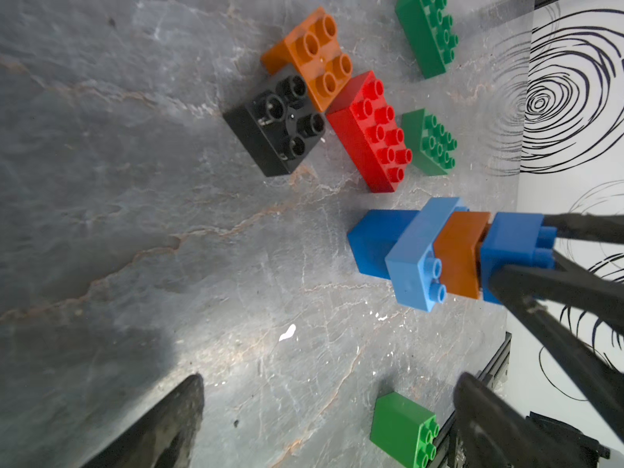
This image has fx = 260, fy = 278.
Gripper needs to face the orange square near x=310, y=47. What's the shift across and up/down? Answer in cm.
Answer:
0.7 cm left; 10.6 cm up.
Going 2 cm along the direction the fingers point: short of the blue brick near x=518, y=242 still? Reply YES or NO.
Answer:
YES.
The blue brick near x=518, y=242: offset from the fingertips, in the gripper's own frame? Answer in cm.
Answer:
8.4 cm right; 3.4 cm up; 3.9 cm forward.
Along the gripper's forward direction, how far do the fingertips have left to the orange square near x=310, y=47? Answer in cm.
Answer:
7.7 cm.
